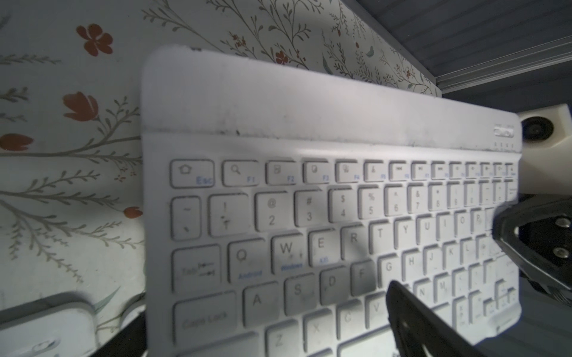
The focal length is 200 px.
The spot at pixel (272, 322) sits 8 centimeters from the camera.
Comparing the spot at pixel (396, 60) with the spot at pixel (248, 182), the object at greater depth is the spot at pixel (396, 60).
The depth at the spot at pixel (224, 217) is 7 centimeters.
The depth gap between the spot at pixel (292, 315) and the farther spot at pixel (365, 38) is 23 centimeters.
Between the spot at pixel (248, 182) and the spot at pixel (365, 38), the distance is 34 centimeters.
In this image, the depth of the spot at pixel (481, 177) is roughly 13 centimeters.
As the crow flies, the spot at pixel (224, 217) to the spot at pixel (292, 315) is 5 centimeters.
